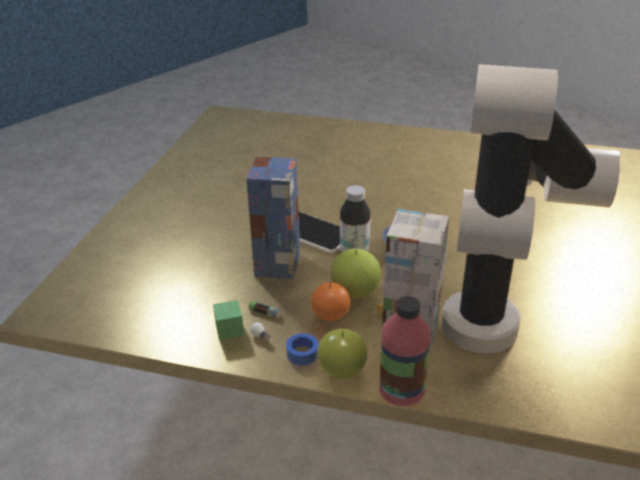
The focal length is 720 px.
[request] What's the range from the camera to the surface at (405, 339)?
1) 35.2 cm
2) 56.4 cm
3) 90.6 cm
4) 21.9 cm
[reply] 3
[request] How far back from the lens is the battery at (264, 309)?
1) 162.9 cm
2) 111.6 cm
3) 238.0 cm
4) 76.4 cm
[reply] 2
[request] What's the distance between the box at (415, 264) and the battery at (264, 309)?
1) 8.1 cm
2) 12.2 cm
3) 18.2 cm
4) 27.4 cm
[reply] 4
[request] Find the distance between the surface at (405, 339) and the cube at (228, 319).
1) 28.8 cm
2) 16.6 cm
3) 9.6 cm
[reply] 1
[request] Need the closer of the surface at (410, 56) and the box at (415, 264) to the camera.
1) the surface at (410, 56)
2) the box at (415, 264)
[reply] 2
[request] How far does the cube at (228, 319) lie from the point of view of this shot?
1) 203.3 cm
2) 106.0 cm
[reply] 2
[request] Camera-to-surface at (309, 234) range?
1) 251.6 cm
2) 129.2 cm
[reply] 2
